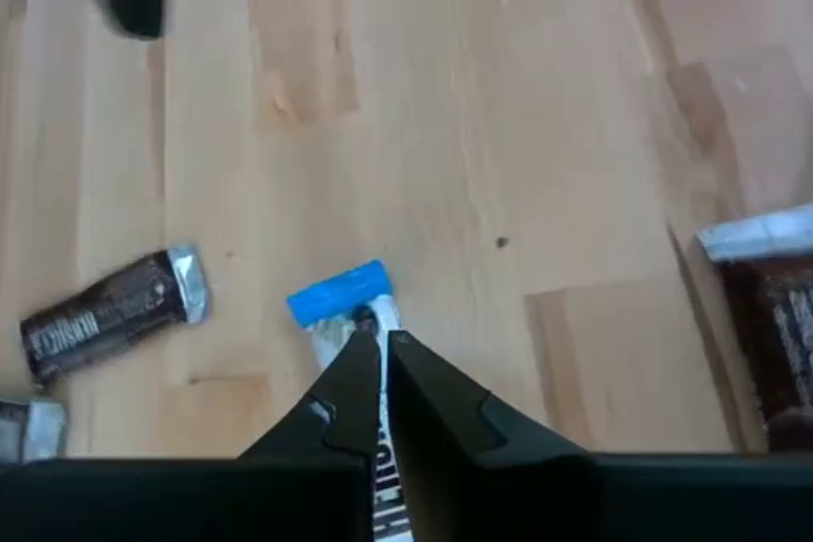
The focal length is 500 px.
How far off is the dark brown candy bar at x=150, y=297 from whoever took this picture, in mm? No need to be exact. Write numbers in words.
one hundred eighty-seven millimetres
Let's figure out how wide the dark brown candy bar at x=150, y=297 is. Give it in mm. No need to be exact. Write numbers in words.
twenty-eight millimetres
